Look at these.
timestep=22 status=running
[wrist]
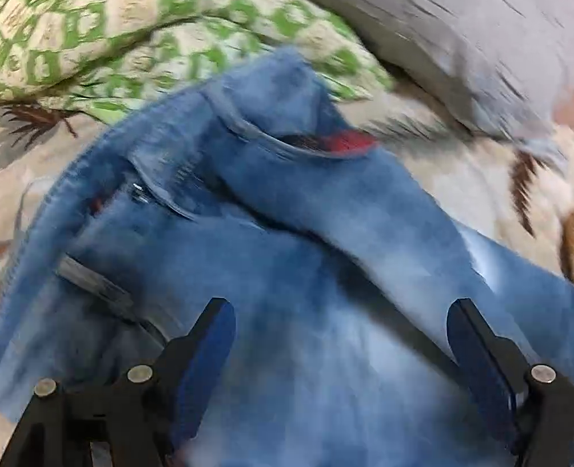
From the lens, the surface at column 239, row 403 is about 0.178 m away.
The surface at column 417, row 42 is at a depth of 0.311 m.
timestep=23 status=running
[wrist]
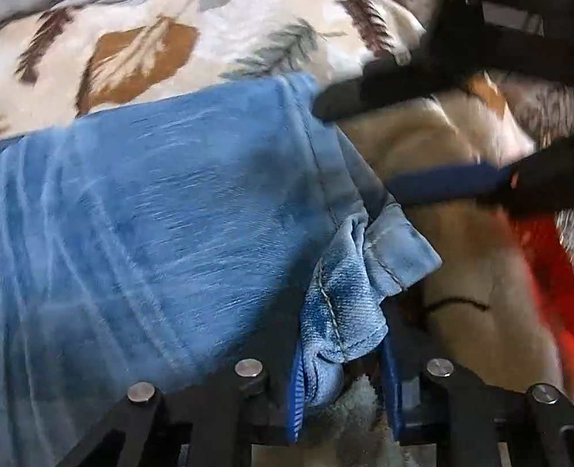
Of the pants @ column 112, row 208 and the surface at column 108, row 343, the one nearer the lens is the surface at column 108, row 343.
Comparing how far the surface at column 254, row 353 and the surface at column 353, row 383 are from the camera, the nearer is the surface at column 254, row 353.
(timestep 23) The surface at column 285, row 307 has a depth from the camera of 0.110 m.
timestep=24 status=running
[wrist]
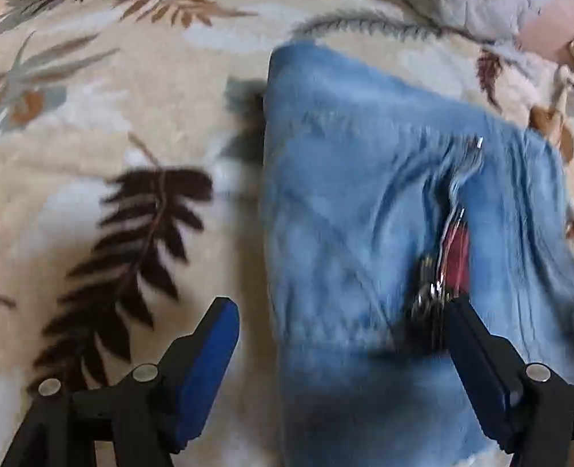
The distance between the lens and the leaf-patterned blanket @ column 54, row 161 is 0.177 m.
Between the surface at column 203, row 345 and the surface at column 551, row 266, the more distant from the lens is the surface at column 551, row 266.
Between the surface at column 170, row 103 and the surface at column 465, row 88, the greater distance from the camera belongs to the surface at column 465, row 88.
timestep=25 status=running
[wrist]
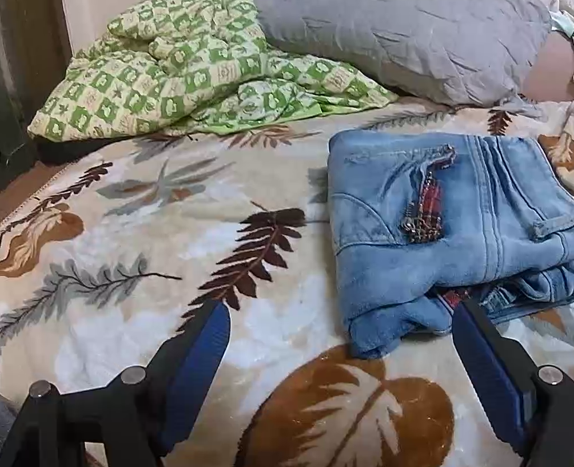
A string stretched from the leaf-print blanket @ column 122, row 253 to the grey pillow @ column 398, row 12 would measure 0.566 m.
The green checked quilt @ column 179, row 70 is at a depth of 0.556 m.
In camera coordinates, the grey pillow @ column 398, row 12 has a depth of 0.504 m.
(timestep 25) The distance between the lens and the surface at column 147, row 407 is 0.074 m.
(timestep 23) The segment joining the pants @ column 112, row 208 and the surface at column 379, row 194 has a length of 0.118 m.
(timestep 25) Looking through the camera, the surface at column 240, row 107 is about 0.545 m away.
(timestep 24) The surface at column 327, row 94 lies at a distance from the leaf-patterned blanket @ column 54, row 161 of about 0.166 m.
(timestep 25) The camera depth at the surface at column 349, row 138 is 0.333 m.
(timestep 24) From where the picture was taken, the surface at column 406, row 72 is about 0.306 m away.
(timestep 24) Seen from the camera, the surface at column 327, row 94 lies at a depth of 0.164 m.
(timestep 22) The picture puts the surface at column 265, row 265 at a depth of 0.220 m.
